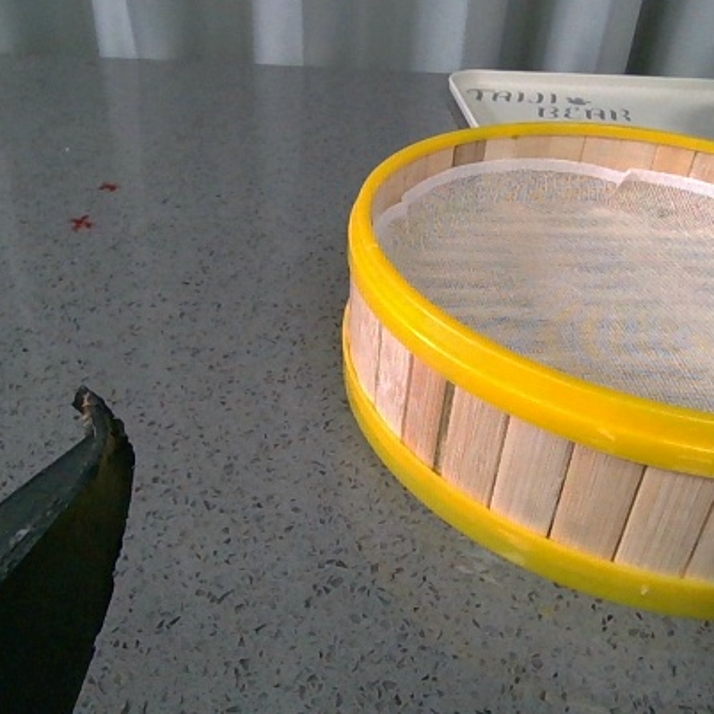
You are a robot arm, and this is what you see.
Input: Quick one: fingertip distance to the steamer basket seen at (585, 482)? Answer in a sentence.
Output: The Euclidean distance from the gripper fingertips to the steamer basket is 0.100 m.
